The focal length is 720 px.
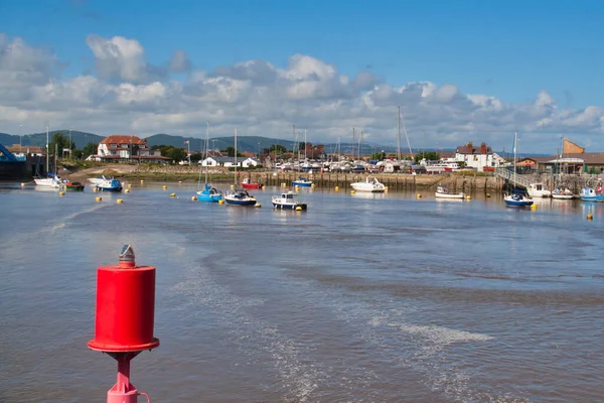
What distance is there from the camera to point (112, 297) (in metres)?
5.73

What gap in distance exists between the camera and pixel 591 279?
26.9 m

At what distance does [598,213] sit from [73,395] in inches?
2529

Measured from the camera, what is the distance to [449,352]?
16.0 m

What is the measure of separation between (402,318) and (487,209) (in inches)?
2206

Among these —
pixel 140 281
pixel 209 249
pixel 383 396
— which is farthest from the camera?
pixel 209 249

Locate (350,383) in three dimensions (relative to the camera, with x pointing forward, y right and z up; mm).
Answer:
(13859, 943, -3508)

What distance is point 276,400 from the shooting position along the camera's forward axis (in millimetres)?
12828

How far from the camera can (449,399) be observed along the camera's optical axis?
13.2 meters

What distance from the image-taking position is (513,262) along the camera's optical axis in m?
31.8

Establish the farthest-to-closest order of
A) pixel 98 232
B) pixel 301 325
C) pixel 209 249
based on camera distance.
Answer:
pixel 98 232, pixel 209 249, pixel 301 325

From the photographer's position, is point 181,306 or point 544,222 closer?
point 181,306

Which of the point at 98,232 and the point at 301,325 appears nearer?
the point at 301,325

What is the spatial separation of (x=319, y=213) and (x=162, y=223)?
672 inches

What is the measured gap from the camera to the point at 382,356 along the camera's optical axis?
15539mm

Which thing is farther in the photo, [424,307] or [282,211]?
[282,211]

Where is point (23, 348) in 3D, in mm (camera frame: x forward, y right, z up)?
(15625, -6059, -3188)

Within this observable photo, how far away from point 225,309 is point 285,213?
135 ft

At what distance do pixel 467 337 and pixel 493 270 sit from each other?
40.2ft

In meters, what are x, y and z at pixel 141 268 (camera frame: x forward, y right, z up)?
(5.84, -1.31, -0.54)

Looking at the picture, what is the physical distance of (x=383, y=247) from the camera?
3697 cm

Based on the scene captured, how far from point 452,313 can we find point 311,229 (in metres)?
27.0

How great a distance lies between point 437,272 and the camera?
28172mm
